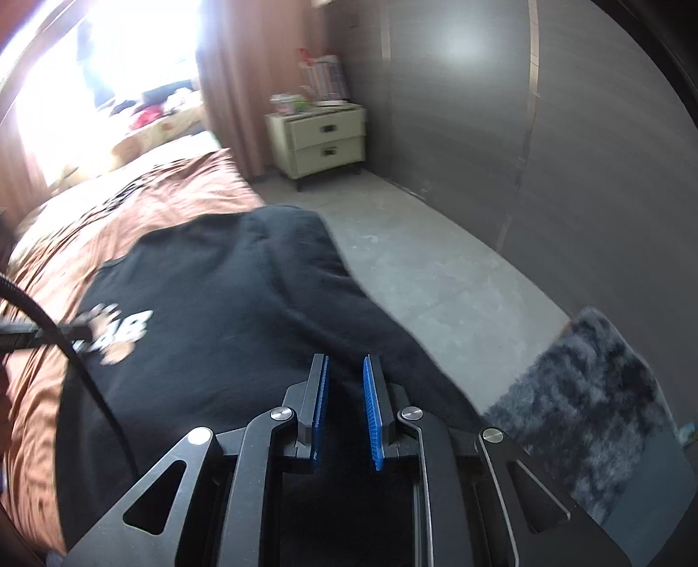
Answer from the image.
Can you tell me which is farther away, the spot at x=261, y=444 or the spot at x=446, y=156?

spot at x=446, y=156

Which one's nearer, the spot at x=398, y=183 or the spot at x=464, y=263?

spot at x=464, y=263

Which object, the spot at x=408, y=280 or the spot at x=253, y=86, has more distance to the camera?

spot at x=253, y=86

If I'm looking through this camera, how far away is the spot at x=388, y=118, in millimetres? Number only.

1092

